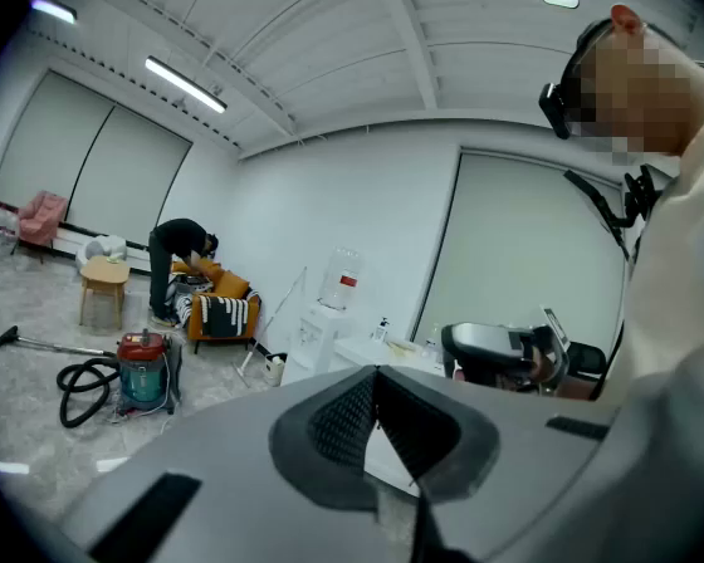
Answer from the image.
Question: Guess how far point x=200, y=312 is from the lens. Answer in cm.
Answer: roughly 148 centimeters

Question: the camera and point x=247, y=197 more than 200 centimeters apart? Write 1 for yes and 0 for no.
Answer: 1

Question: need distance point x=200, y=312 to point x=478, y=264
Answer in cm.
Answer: roughly 234 centimeters

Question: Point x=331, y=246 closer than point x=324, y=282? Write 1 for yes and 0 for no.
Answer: 0

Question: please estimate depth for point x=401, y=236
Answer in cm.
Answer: roughly 139 centimeters

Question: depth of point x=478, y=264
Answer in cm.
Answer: roughly 124 centimeters

